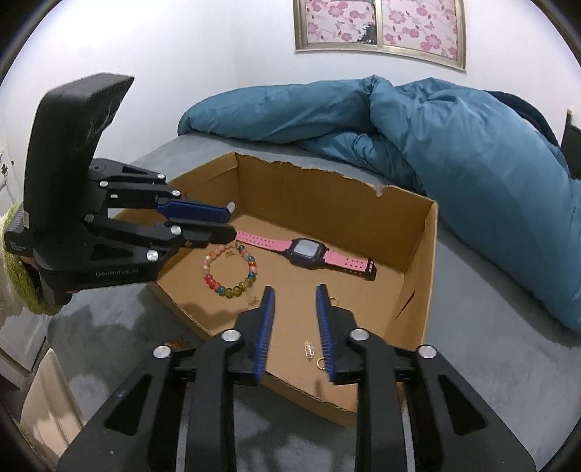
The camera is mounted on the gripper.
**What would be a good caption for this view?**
A few accessories lie in an open carton on a grey-covered bed.

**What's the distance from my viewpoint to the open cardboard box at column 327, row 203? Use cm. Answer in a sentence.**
The open cardboard box at column 327, row 203 is at a depth of 28.5cm.

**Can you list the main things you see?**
Cardboard box, watch, beaded bracelet, duvet, black gripper

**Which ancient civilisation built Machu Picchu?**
The Inca

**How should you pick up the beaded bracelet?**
Pinch it gently and avoid stretching it

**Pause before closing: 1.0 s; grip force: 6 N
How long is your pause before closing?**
1.0 s

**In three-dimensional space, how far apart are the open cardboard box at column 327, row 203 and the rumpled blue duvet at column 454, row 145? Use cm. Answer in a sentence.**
The rumpled blue duvet at column 454, row 145 lies at a distance from the open cardboard box at column 327, row 203 of about 21.3cm.

